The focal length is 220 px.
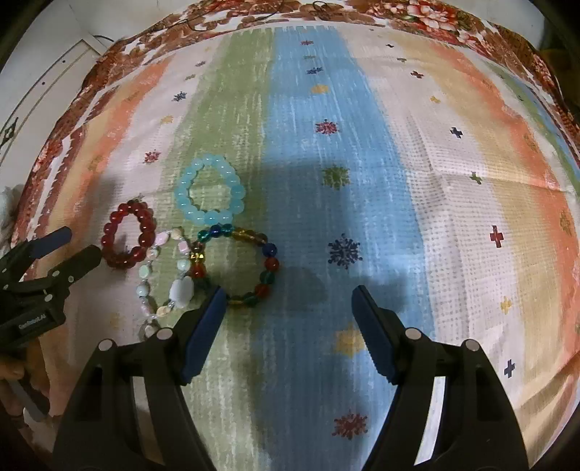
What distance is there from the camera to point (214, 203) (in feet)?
0.555

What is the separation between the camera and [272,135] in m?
0.189

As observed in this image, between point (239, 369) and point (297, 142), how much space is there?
0.183m

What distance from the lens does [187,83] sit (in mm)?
257

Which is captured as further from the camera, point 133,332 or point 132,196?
point 132,196

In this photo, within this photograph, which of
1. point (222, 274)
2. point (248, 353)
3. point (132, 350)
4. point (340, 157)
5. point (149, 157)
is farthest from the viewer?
point (149, 157)

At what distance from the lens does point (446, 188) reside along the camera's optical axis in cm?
15.0

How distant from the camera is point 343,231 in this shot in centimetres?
15.0

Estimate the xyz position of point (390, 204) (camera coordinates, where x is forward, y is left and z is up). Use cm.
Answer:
(15.1, -7.4, 2.2)

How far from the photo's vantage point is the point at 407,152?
0.545 feet

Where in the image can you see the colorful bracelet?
[236, 266]

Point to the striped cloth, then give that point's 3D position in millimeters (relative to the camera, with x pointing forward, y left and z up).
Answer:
(453, 152), at (161, -158, 79)

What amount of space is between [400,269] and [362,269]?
0.026 m

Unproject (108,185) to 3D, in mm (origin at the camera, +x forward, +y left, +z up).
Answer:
(201, 223, 60)

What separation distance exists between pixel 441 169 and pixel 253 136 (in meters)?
0.174

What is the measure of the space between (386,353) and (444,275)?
3.70 inches

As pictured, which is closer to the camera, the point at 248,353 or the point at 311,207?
the point at 248,353

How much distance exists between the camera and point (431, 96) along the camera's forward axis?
0.631 feet

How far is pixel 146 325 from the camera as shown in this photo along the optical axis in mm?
139
